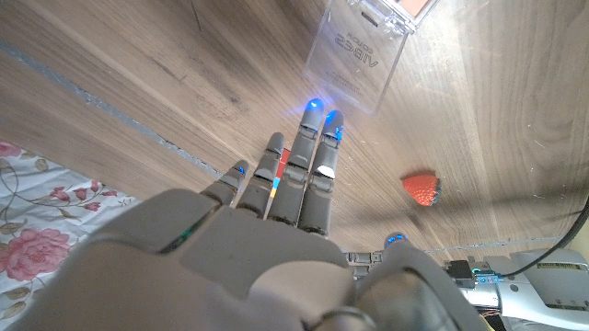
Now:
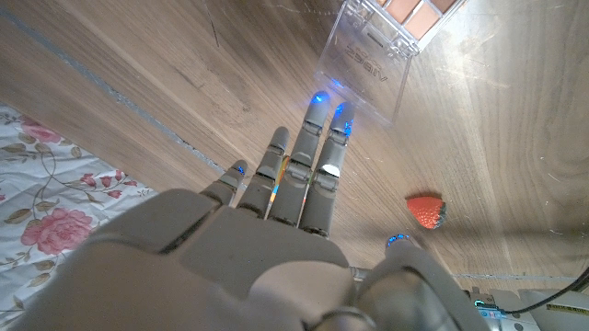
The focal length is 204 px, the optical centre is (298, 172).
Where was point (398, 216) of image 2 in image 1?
[393, 197]
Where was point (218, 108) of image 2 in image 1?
[204, 101]
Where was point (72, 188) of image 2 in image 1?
[41, 204]
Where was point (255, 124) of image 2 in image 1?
[245, 115]
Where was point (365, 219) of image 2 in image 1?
[361, 204]
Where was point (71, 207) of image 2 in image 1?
[42, 226]
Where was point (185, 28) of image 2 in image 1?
[161, 12]
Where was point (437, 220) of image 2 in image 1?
[434, 196]
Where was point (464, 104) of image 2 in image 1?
[458, 77]
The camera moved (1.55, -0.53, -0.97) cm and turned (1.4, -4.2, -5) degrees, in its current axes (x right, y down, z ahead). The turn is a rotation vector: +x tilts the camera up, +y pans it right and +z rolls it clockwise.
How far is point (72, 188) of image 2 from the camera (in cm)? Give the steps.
Same point in image 1: (41, 204)
Lens distortion: small
With the camera's turn undone = (41, 204) rotated by (-1.4, 4.2, 5) degrees = (74, 186)
Disparity in x = 74 − 72 = 2 px, too small to triangulate
Depth ≈ 42.0 cm
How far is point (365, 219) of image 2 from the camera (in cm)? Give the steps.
Same point in image 1: (361, 204)
Lens distortion: small
With the camera's turn undone = (361, 204) rotated by (-1.4, 4.2, 5) degrees = (375, 216)
Disparity in x = 375 − 365 = 10 px
Pixels from centre = 375 − 298 = 77 px
Depth = (focal length × move right − pixels from centre × move ahead) / disparity = (204 × 1.55 − 77 × (-0.97)) / 10 = (316.2 − (-74.69)) / 10 = 390.89 / 10 = 39.1 cm
